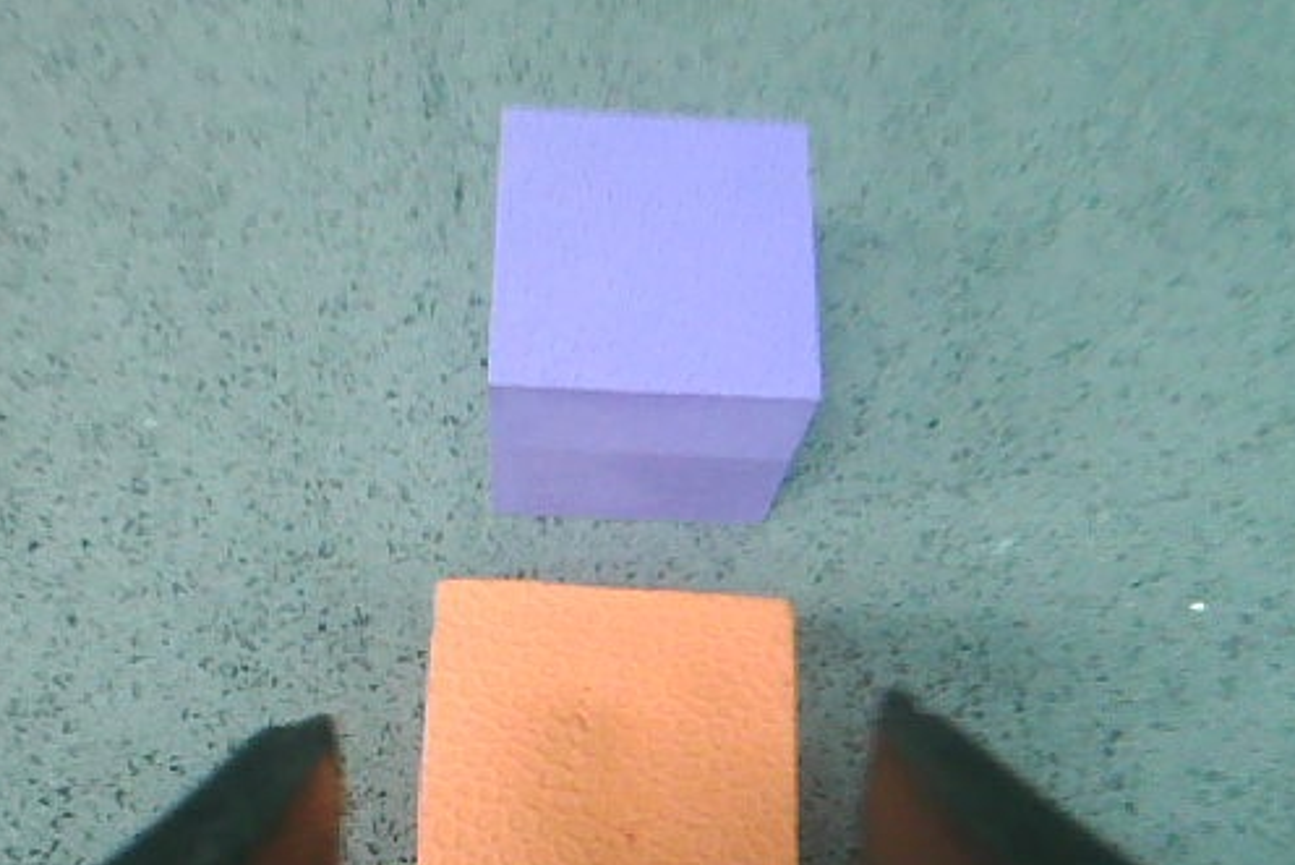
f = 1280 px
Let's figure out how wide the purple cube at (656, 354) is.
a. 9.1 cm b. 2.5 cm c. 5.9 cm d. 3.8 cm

c

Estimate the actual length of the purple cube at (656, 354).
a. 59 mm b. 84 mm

b

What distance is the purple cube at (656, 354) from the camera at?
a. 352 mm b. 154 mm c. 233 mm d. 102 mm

c

